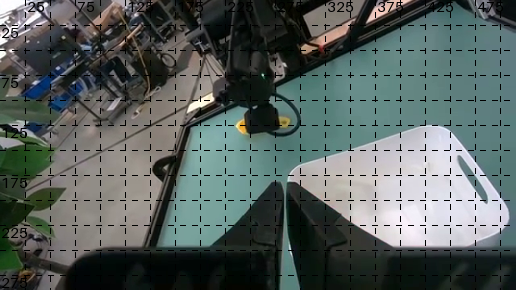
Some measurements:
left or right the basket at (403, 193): right
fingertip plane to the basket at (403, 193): 0.198 m
